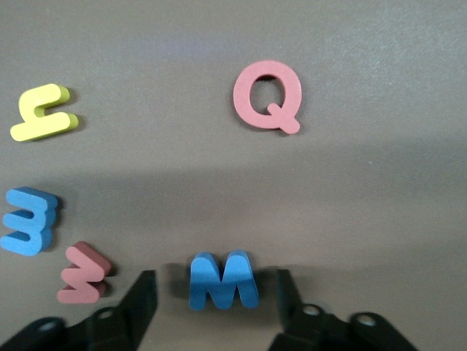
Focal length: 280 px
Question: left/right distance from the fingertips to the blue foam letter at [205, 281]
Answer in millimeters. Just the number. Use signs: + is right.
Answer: -5

